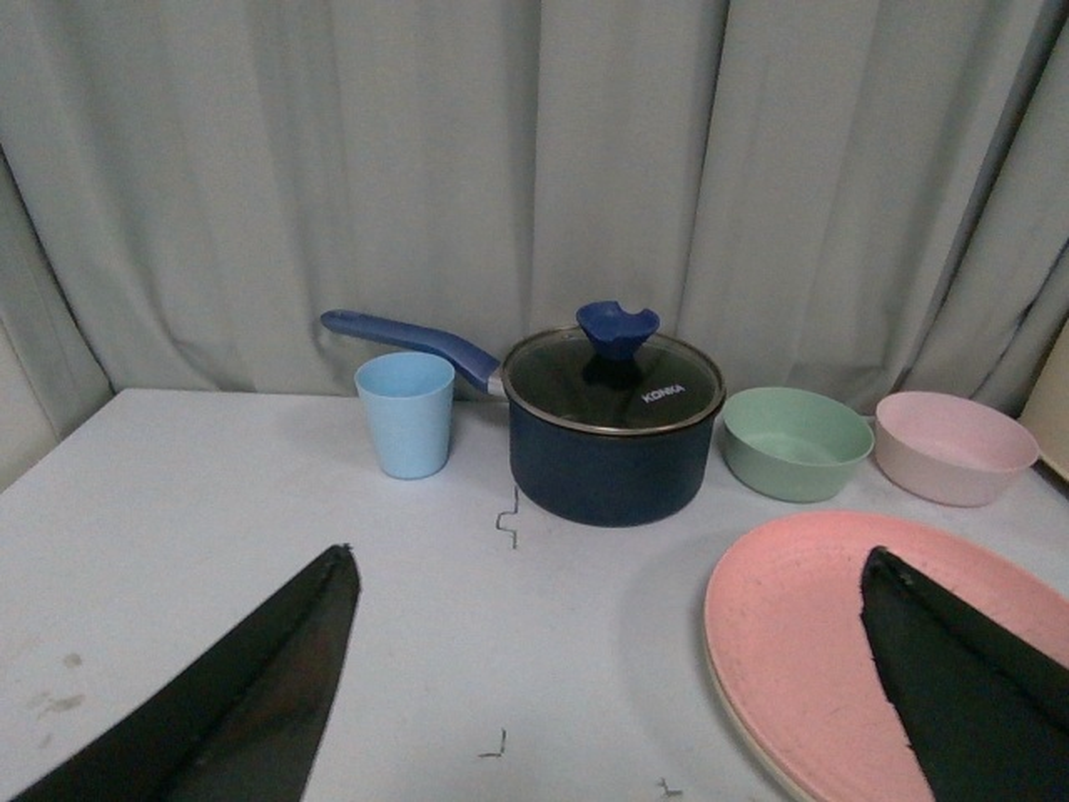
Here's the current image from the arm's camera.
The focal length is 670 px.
Q: When you look at this picture and think about how far things are from the camera, which would you say is nearer, the pink plate @ (785, 634) or the blue cup @ (406, 380)?
A: the pink plate
Q: Any idea how wide the blue cup @ (406, 380) is (centimetres)?
A: 6.3 cm
Q: Compute the real length of the blue cup @ (406, 380). In centimetres, please.
A: 10.2 cm
Q: What's the camera's distance to the pot @ (610, 472) (centimetres)?
A: 46.4 cm
